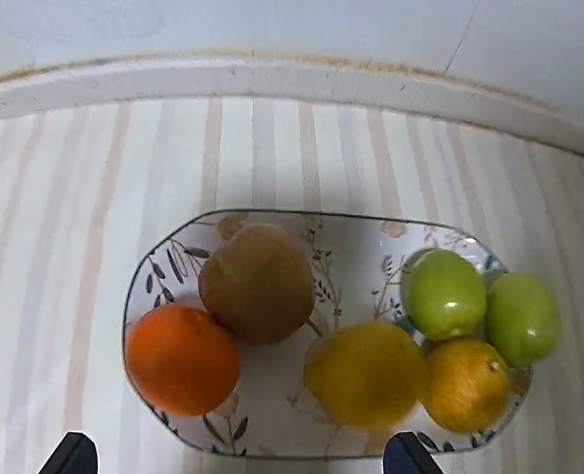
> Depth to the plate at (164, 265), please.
Relative to the camera, the plate at (164, 265) sits at a depth of 26.9 cm.
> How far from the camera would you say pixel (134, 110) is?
Measured from the camera, pixel (134, 110) is 36.1 cm away.
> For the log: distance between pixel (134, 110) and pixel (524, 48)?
Straight-line distance, pixel (134, 110) to pixel (524, 48): 36.5 cm.
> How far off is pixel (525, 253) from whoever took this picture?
From where the picture was taken, pixel (525, 253) is about 34.0 cm away.
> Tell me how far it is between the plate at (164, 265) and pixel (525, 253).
Measured point to point, the plate at (164, 265) and pixel (525, 253) are 30.2 cm apart.
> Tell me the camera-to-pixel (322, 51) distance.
The distance from the camera to pixel (322, 51) is 35.1 cm.
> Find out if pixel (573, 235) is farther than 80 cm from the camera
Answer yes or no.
no
